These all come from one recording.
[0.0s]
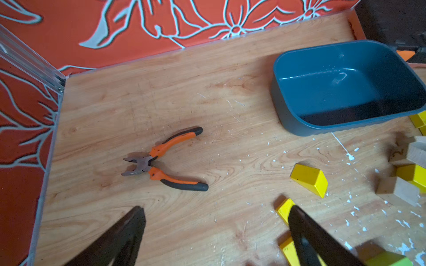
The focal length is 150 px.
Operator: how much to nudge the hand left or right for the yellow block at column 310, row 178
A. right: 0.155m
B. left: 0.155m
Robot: A
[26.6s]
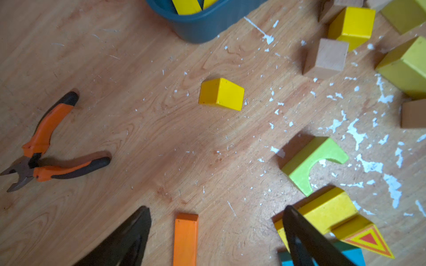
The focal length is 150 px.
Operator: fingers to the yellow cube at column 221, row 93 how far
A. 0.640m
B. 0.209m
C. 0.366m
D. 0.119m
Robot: D
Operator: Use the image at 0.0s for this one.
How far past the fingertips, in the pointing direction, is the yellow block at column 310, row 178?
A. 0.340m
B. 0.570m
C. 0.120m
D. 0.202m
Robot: C
